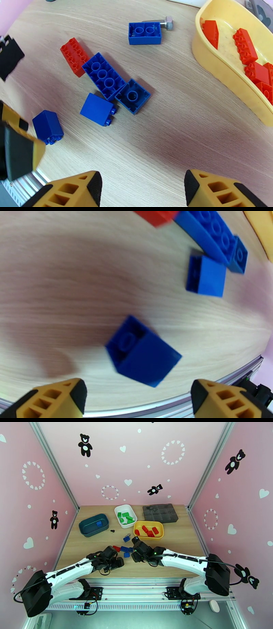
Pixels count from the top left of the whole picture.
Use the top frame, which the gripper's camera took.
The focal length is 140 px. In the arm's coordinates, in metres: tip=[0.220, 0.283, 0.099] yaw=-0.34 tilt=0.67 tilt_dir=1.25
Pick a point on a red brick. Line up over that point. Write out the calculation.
Red brick: at (73, 56)
Where the gripper would land: (144, 158)
Gap right in the image ≈ -0.104 m
Gap up in the image ≈ 0.145 m
Image right, in the arm's axes = (cos(yaw), sin(yaw)) = (cos(-0.34), sin(-0.34)) = (0.943, -0.333)
Image up, in the arm's axes = (-sin(yaw), cos(yaw)) = (0.333, 0.943)
Move = gap right × image right + gap up × image up = -0.104 × (0.943, -0.333) + 0.145 × (0.333, 0.943) = (-0.050, 0.171) m
New position = tip + move = (0.220, 0.283) + (-0.050, 0.171) = (0.170, 0.454) m
Distance to move = √((-0.050)² + 0.171²) = 0.178 m
Already lined up (within 0.02 m)? 0.178 ≥ 0.02, so no
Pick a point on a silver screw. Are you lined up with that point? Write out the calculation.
Silver screw: at (160, 22)
Where the gripper would land: (144, 158)
Gap right in the image ≈ 0.030 m
Gap up in the image ≈ 0.201 m
Image right, in the arm's axes = (cos(yaw), sin(yaw)) = (cos(-0.34), sin(-0.34)) = (0.943, -0.333)
Image up, in the arm's axes = (-sin(yaw), cos(yaw)) = (0.333, 0.943)
Move = gap right × image right + gap up × image up = 0.030 × (0.943, -0.333) + 0.201 × (0.333, 0.943) = (0.095, 0.180) m
New position = tip + move = (0.220, 0.283) + (0.095, 0.180) = (0.315, 0.463) m
Distance to move = √(0.095² + 0.180²) = 0.204 m
Lined up (within 0.02 m)? 0.204 ≥ 0.02, so no
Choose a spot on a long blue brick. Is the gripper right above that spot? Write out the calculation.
Long blue brick: at (104, 75)
Where the gripper would land: (144, 158)
Gap right in the image ≈ -0.053 m
Gap up in the image ≈ 0.110 m
Image right, in the arm's axes = (cos(yaw), sin(yaw)) = (cos(-0.34), sin(-0.34)) = (0.943, -0.333)
Image up, in the arm's axes = (-sin(yaw), cos(yaw)) = (0.333, 0.943)
Move = gap right × image right + gap up × image up = -0.053 × (0.943, -0.333) + 0.110 × (0.333, 0.943) = (-0.013, 0.121) m
New position = tip + move = (0.220, 0.283) + (-0.013, 0.121) = (0.207, 0.404) m
Distance to move = √((-0.013)² + 0.121²) = 0.122 m
Lined up (within 0.02 m)? 0.122 ≥ 0.02, so no
